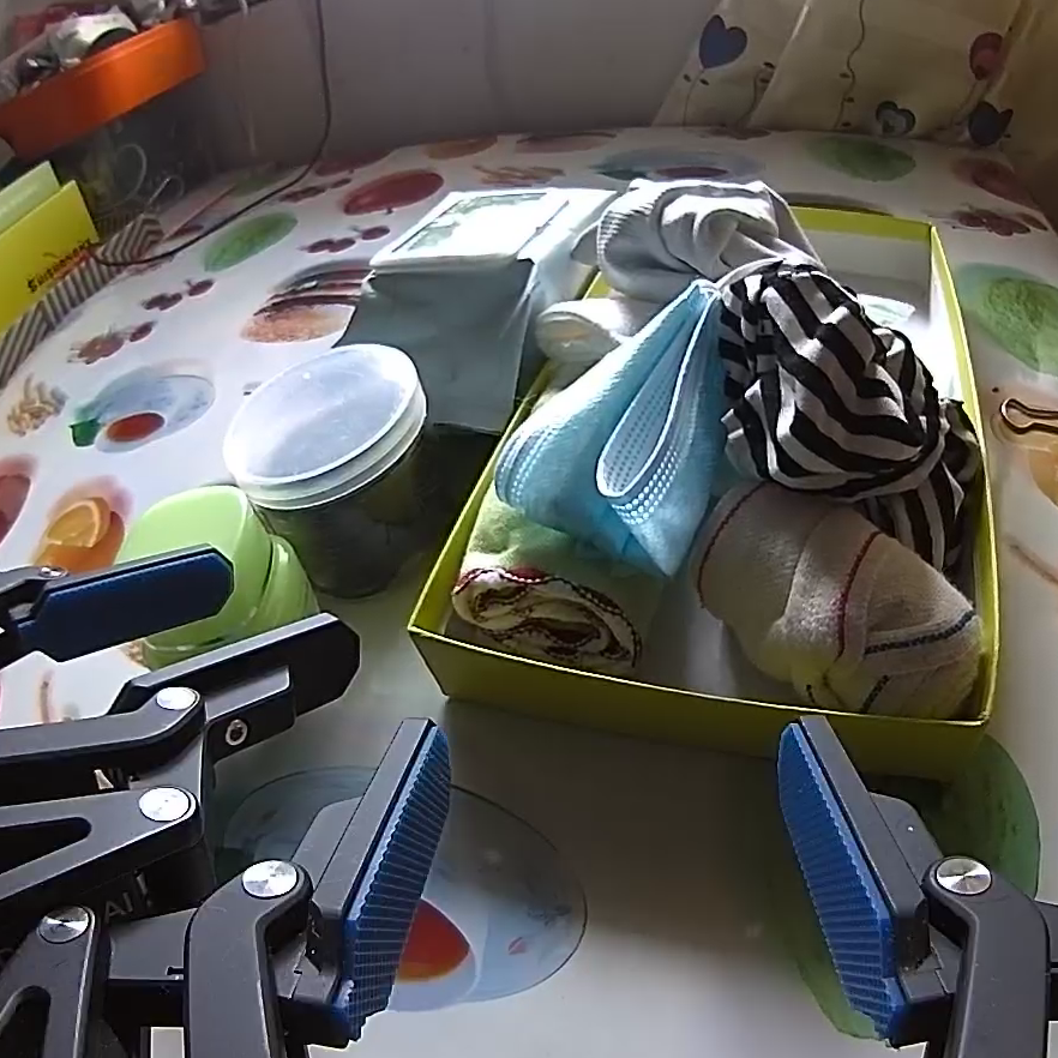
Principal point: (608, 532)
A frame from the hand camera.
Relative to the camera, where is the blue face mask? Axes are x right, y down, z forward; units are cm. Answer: (0.4, -2.5, 18.9)
